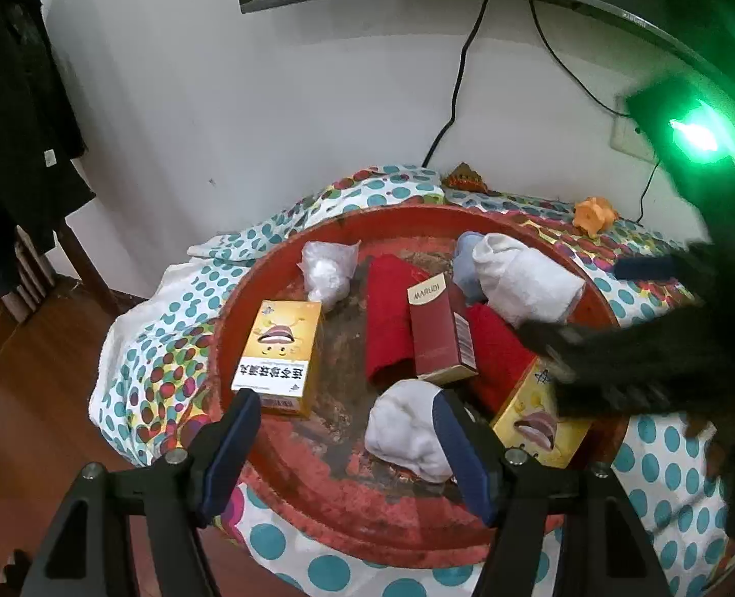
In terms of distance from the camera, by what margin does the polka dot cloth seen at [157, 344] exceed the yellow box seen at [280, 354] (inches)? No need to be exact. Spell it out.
Seven inches
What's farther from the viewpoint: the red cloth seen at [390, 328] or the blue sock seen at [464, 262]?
The blue sock
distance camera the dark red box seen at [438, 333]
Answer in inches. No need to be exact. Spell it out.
Seven inches
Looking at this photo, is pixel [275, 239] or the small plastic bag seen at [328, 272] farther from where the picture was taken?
Pixel [275, 239]
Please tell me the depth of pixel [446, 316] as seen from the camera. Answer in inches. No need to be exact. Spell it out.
Seven inches
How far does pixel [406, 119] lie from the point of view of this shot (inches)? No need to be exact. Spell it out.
Sixteen inches
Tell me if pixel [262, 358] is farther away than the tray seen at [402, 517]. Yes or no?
Yes
